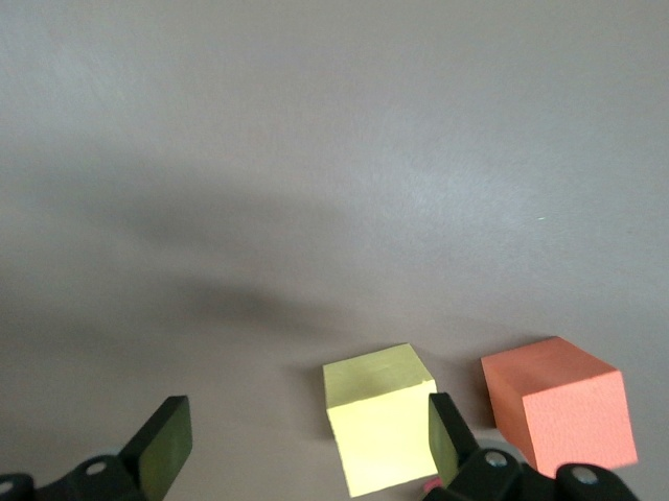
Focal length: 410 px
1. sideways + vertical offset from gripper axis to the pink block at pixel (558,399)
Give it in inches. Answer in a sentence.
Shift it 5.7 in to the right and 1.5 in down.
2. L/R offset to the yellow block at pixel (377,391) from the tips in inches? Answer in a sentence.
My estimate is 1.4 in to the right.
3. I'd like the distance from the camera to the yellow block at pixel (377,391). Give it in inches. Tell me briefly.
About 9.5 in.
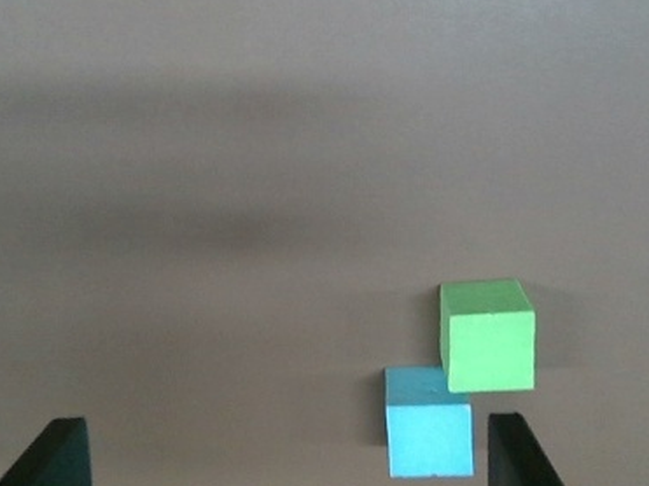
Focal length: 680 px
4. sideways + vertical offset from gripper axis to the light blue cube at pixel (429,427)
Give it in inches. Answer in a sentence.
Shift it 3.3 in to the right and 6.3 in down.
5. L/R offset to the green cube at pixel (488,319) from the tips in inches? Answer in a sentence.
My estimate is 4.7 in to the right.
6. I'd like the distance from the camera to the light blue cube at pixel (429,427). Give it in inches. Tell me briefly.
About 19.3 in.
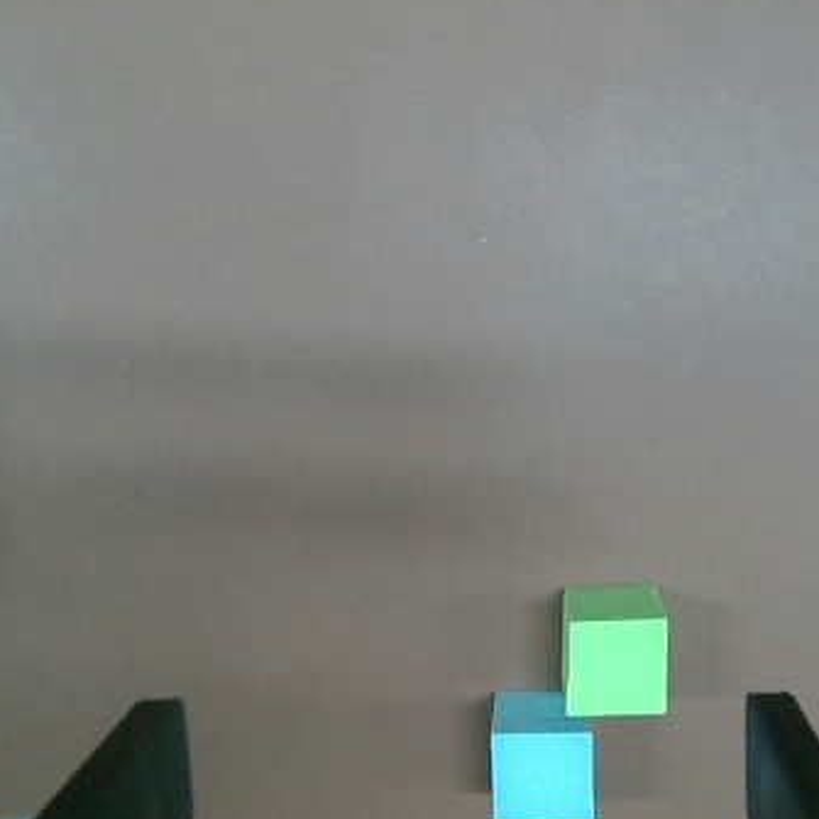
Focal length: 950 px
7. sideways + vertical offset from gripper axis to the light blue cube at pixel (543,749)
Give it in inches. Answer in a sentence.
Shift it 0.9 in to the right and 8.6 in down.
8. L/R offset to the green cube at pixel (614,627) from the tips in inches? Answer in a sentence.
My estimate is 2.5 in to the right.
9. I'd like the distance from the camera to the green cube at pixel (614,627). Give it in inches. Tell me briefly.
About 21.9 in.
